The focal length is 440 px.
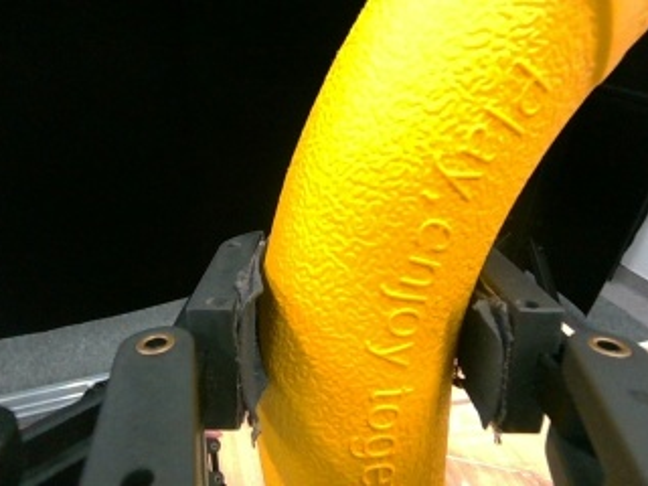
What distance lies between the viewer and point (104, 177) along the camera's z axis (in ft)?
3.335

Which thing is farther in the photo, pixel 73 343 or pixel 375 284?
pixel 73 343

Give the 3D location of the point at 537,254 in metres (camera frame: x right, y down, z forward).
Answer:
(0.679, 0.036, 1.407)

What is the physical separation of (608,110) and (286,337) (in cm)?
141.9

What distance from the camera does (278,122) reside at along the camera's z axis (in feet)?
3.596

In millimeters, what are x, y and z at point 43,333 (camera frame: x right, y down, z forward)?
(-835, 269, 1289)

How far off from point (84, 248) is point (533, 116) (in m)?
1.215

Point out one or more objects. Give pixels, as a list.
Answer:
- textured yellow ring (416, 252)

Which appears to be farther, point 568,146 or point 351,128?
point 568,146

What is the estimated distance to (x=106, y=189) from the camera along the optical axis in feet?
3.392

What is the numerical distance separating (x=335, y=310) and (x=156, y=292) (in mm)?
1283

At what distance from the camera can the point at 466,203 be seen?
0.070m

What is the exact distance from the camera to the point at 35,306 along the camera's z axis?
3.758 feet

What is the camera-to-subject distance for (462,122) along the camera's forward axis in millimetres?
66

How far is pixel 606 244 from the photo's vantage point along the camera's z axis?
4.344 ft

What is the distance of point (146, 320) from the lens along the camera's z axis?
1286mm

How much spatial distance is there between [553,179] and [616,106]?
0.811 ft

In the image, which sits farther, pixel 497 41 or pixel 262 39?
pixel 262 39
